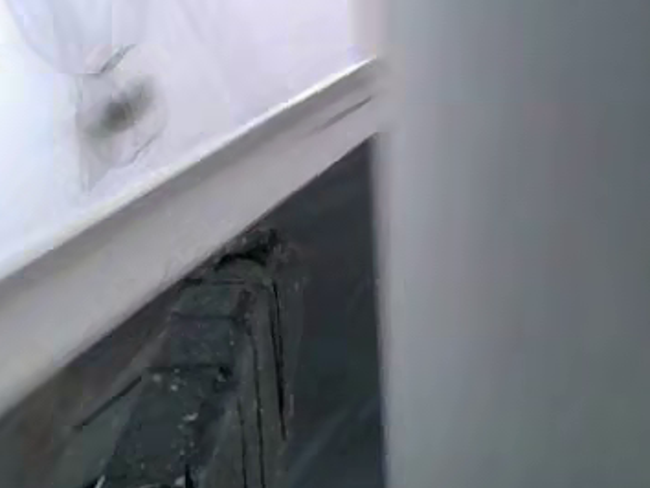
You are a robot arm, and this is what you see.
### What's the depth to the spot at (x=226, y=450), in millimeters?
70 millimeters.

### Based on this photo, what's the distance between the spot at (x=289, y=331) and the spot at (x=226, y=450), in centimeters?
2.8 centimeters.

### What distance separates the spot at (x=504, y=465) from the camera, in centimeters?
6.0 centimeters.

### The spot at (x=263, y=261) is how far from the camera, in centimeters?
9.2 centimeters.

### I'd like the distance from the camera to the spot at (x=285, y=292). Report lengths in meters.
0.095 meters.

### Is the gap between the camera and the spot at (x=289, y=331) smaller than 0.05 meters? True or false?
False.

